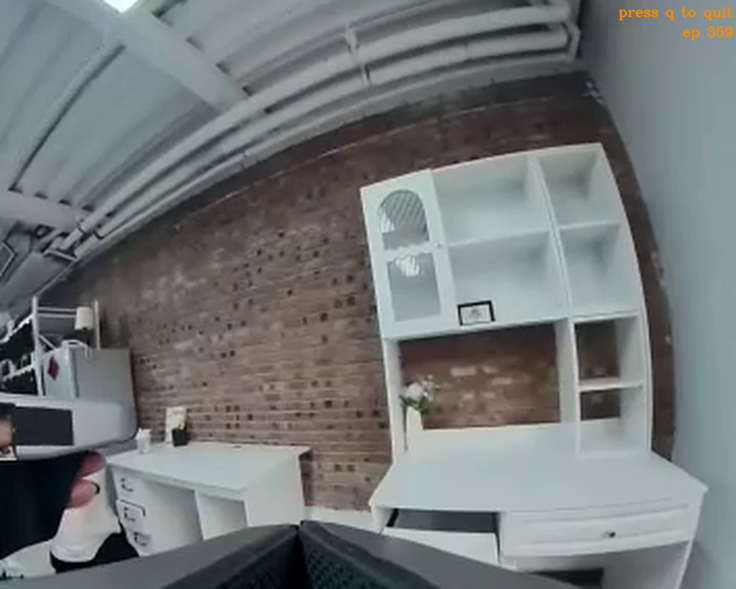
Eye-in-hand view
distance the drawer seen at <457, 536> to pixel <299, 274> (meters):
1.42
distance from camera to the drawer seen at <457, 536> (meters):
0.77
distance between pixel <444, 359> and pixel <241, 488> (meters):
1.05
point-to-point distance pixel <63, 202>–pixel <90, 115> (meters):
1.10
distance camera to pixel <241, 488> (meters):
0.98
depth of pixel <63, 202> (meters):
1.96
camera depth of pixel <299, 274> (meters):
1.72
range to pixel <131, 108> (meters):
1.54
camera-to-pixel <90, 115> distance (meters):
1.42
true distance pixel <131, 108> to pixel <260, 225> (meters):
1.13
